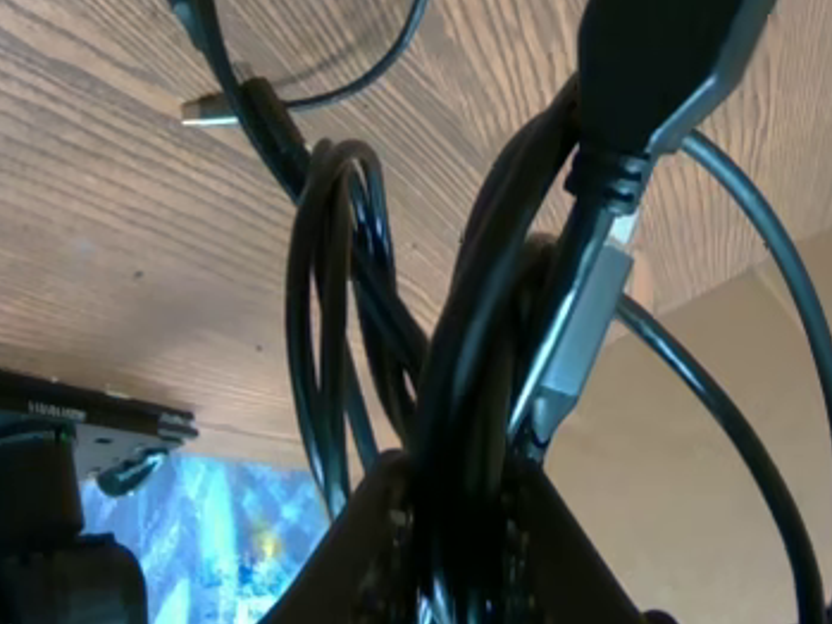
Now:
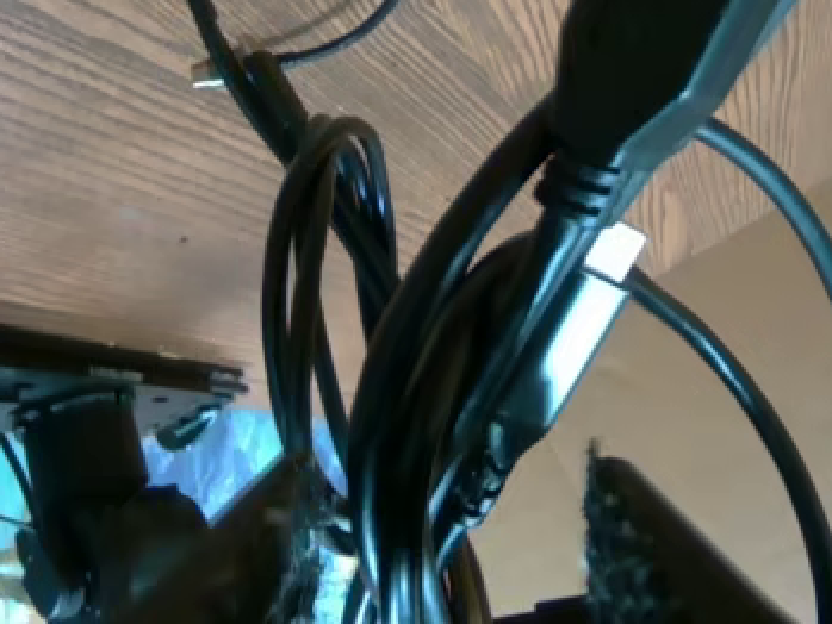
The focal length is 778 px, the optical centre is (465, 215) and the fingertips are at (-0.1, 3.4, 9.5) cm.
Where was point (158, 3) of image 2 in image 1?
[126, 29]
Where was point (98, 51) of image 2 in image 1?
[60, 74]
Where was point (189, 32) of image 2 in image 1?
[156, 60]
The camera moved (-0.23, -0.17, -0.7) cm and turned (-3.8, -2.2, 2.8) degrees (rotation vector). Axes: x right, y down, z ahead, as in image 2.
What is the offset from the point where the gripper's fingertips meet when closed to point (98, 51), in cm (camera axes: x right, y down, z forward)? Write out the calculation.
Match in image 1: (60, 74)
Lens distortion: small, but the parallax is too slight for a reliable depth
Depth ~ 29.5 cm
Right of the camera = (x - centre x) * depth / focal length = (98 - 465) * 29.5 / 778 = -13.9 cm
Down from the camera = (y - centre y) * depth / focal length = (51 - 215) * 29.5 / 778 = -6.2 cm
Offset = (right, down, depth) - fingertips = (-13.9, -6.2, 29.5) - (-0.1, 3.4, 9.5) = (-13.8, -9.6, 20.0) cm
If I closed now, would that point be between the fingertips? no
